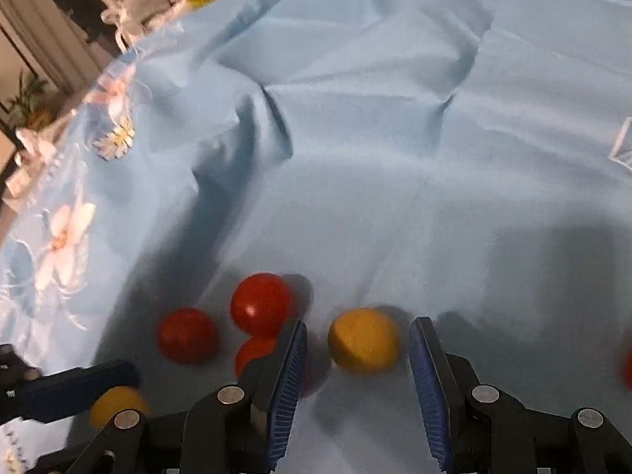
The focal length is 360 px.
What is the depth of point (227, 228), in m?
0.18
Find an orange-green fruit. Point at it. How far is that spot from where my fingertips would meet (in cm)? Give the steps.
Where the fingertips would meet: pixel (363, 334), depth ≈ 12.9 cm
Orange-green fruit: pixel (364, 344), depth ≈ 12.0 cm
Forward = object depth - fingertip depth = 12.0 - 12.9 = -0.9 cm
Right of the fingertips ≈ 0.0 cm
Down from the fingertips ≈ 0.1 cm
Total distance = √(forward² + right² + down²) = √((-0.9)² + 0.0² + 0.1²) = 0.9 cm
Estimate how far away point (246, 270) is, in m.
0.17
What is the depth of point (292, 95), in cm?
18.8
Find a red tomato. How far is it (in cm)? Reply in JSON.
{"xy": [261, 302], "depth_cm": 13.7}
